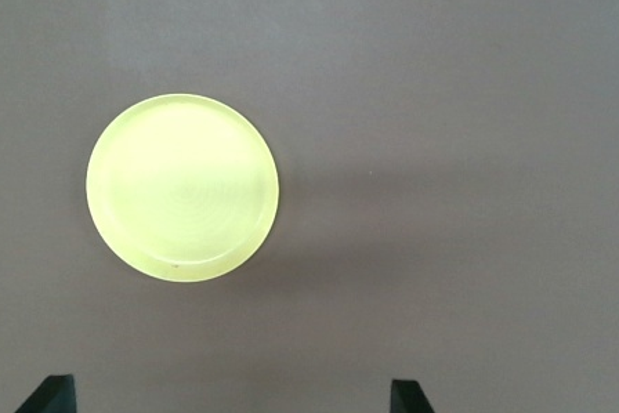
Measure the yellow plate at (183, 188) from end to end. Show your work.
Actual size ≈ 18.8 cm
Opposite edges: (86, 188), (279, 188)
Apparent size = 279 − 86 = 193 px
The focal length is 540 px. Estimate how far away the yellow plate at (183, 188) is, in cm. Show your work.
Distance from the camera = focal length × actual size / apparent size = 540 × 18.8 / 193 = 52.6 cm
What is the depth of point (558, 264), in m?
0.55
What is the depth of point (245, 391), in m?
0.58
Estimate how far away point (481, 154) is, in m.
0.53
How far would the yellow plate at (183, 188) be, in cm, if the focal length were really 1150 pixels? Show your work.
Distance from the camera = focal length × actual size / apparent size = 1150 × 18.8 / 193 = 112.0 cm
